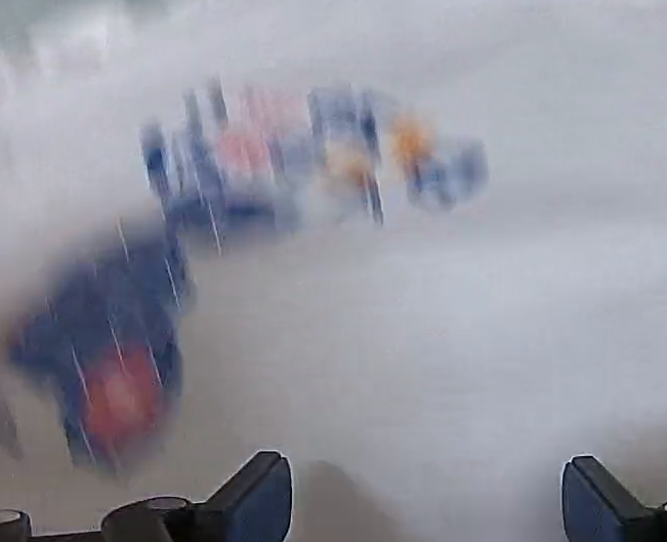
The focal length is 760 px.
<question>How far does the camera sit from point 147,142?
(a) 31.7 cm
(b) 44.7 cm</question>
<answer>(a) 31.7 cm</answer>
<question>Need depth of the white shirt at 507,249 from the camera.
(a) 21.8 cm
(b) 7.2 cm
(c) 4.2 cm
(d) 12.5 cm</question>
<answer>(a) 21.8 cm</answer>
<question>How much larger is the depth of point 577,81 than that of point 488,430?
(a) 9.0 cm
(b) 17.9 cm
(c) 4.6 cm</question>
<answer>(a) 9.0 cm</answer>
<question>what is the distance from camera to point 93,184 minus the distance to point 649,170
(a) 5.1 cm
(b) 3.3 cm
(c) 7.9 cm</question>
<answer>(c) 7.9 cm</answer>
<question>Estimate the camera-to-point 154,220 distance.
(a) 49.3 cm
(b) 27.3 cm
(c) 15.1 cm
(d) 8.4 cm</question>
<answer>(b) 27.3 cm</answer>
